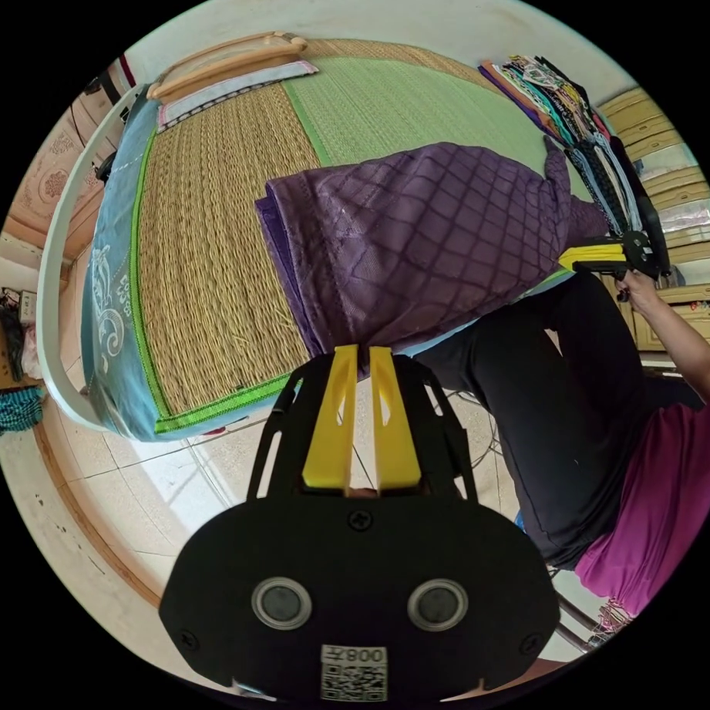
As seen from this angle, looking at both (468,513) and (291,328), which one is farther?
(291,328)

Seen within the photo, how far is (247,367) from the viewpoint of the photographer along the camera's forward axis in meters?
0.202

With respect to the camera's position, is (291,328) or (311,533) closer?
(311,533)

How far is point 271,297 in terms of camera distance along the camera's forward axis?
0.209 meters

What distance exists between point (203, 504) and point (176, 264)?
105.3 centimetres

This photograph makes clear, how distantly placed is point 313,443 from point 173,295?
0.792ft

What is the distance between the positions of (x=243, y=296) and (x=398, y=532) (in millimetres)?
229

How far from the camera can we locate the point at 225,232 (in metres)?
0.199

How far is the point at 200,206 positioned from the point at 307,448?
1.002 ft

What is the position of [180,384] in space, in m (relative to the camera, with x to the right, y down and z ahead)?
(-0.186, 0.031, 0.187)

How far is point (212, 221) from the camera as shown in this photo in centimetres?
19.5

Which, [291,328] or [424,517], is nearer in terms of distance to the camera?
[424,517]

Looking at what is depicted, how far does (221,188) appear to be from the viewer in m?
0.196

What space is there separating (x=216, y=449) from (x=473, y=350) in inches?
36.36

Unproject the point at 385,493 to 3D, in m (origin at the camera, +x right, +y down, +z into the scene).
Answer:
(0.009, 0.044, 0.060)

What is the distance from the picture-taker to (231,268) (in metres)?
0.201

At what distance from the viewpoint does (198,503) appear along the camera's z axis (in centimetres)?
69.5

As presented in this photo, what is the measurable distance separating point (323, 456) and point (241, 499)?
100.9 cm

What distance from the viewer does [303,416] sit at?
0.081 m

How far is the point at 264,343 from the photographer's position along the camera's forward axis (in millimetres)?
206

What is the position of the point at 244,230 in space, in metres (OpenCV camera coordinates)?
(-0.125, -0.139, 0.204)
